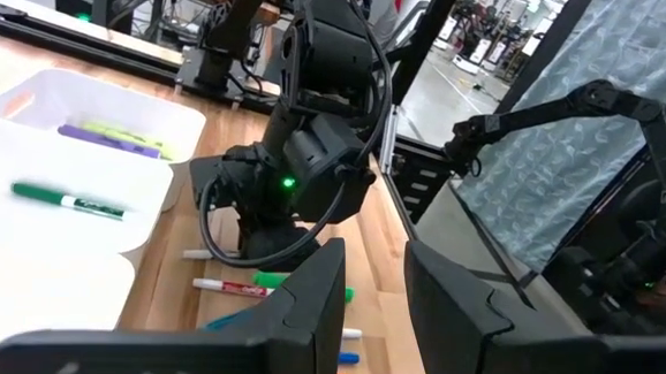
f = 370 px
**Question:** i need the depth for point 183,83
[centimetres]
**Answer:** 70.7

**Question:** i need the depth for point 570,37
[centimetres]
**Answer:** 218.0

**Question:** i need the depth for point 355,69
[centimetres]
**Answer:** 31.7

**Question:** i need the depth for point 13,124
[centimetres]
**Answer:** 36.7

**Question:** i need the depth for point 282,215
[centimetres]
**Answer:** 38.0

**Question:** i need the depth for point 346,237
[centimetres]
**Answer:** 56.0

